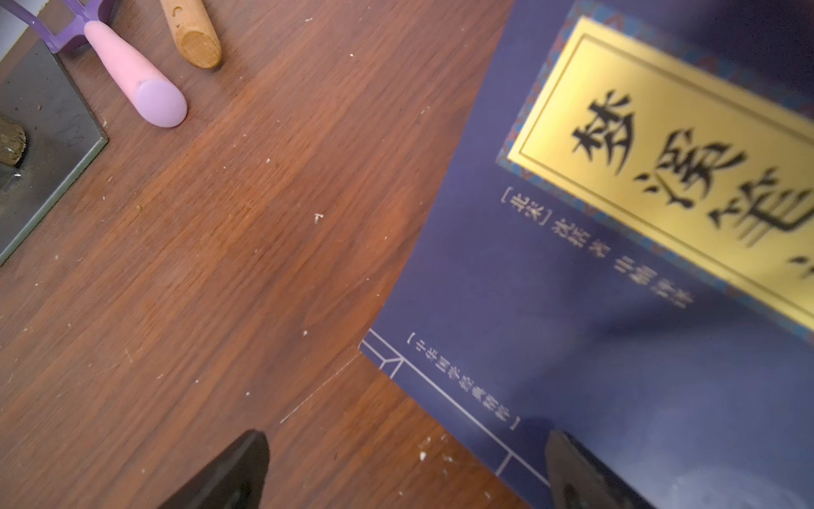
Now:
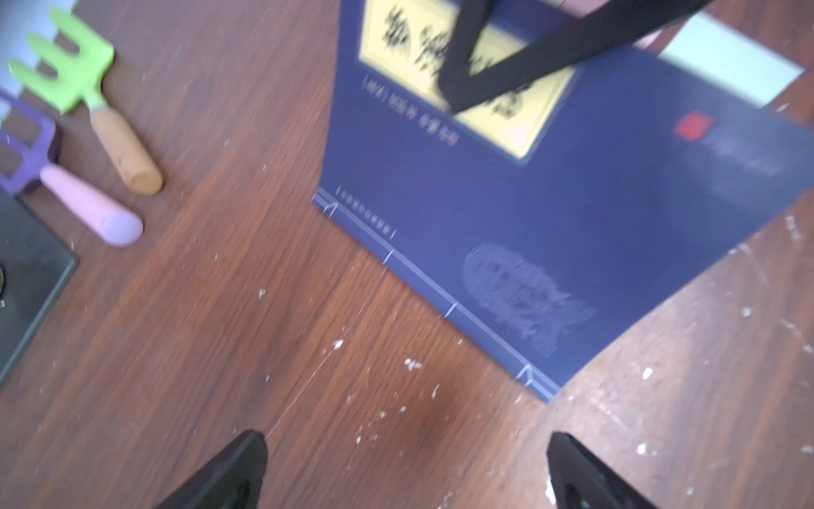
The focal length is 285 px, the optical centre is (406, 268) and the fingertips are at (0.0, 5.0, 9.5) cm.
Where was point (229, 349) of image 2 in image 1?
[262, 282]
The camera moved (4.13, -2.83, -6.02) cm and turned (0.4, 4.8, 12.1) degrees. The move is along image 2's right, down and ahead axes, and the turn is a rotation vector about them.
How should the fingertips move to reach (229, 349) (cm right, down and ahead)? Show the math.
Match in image 1: (262, 282)
Lens distortion: small, but non-square pixels can throw off triangulation
Depth ≈ 19.8 cm
Right of the camera ≈ -12.3 cm
Down from the camera ≈ 5.2 cm
From the fingertips = (right, down, depth) − fingertips = (-12.3, 5.2, 19.8) − (0.0, 5.0, 9.5) = (-12.3, 0.2, 10.3) cm
Between the fingers? no
